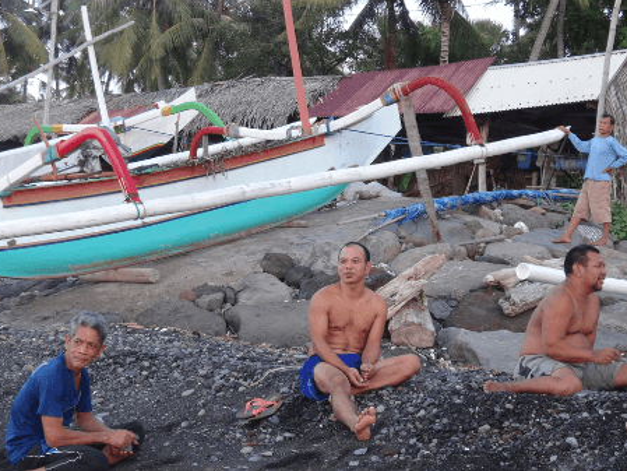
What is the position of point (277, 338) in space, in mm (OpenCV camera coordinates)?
(-322, 931, 6617)

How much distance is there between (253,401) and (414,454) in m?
1.09

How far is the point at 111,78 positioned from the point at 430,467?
122 feet

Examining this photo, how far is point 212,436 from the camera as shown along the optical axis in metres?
4.12

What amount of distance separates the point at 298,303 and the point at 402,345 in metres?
1.33

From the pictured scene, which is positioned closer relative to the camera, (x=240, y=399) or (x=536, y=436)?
(x=536, y=436)

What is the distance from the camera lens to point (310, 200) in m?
10.8

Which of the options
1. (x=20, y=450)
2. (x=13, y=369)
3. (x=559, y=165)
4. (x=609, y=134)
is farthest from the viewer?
(x=559, y=165)

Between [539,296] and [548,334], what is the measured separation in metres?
2.73

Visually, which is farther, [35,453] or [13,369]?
[13,369]

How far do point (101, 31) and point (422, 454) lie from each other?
28.3 metres

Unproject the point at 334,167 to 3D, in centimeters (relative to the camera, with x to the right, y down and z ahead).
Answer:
(32, -102, 1094)

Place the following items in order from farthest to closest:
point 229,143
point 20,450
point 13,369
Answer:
point 229,143
point 13,369
point 20,450

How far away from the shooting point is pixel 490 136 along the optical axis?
53.1ft

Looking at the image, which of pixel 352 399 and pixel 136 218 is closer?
pixel 352 399

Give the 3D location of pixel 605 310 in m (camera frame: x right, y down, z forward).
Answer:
(2.78, 0.72, 6.78)

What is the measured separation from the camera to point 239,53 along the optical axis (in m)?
23.3

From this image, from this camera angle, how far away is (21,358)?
6089 mm

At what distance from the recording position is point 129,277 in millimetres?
8607

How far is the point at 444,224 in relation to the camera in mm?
9683

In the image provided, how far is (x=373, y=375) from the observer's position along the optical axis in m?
4.18

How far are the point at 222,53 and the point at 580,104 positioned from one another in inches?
611

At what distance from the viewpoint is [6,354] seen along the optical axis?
6212 mm
